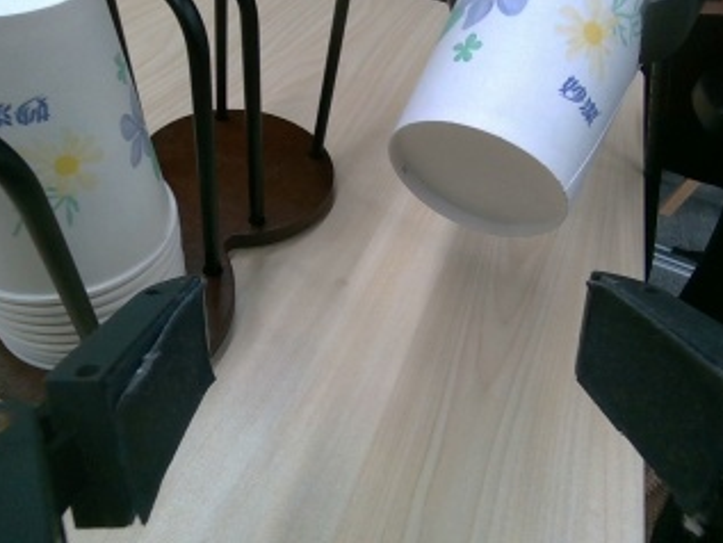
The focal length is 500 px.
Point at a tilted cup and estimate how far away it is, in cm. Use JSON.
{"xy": [525, 103], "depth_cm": 11.9}
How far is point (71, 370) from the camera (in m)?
0.064
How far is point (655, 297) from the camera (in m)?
0.081
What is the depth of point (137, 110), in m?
0.145
